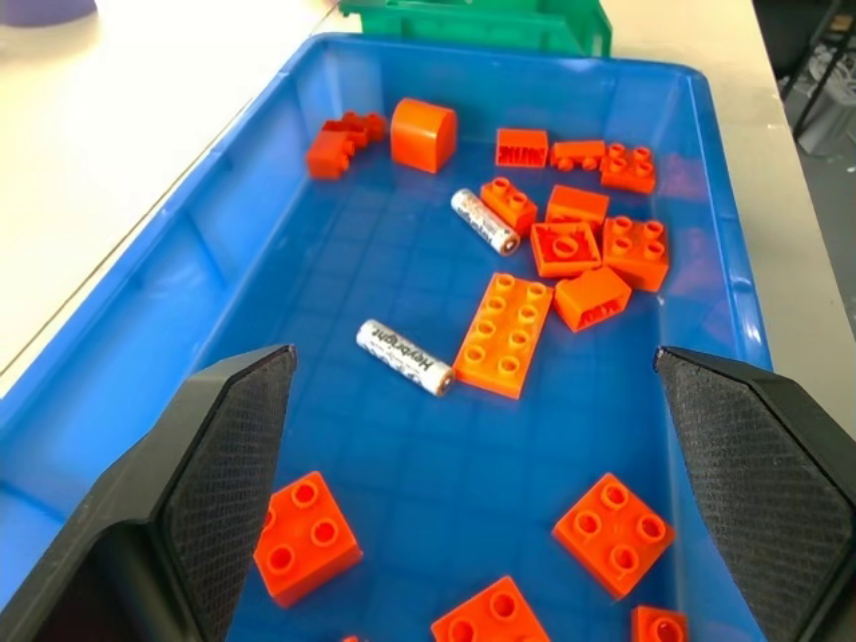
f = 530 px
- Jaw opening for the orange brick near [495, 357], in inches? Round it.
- Looks like 1 in.
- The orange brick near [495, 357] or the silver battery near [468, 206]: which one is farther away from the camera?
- The silver battery lies farther out.
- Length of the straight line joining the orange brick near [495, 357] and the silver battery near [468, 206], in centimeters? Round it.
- I'd say 10 cm.
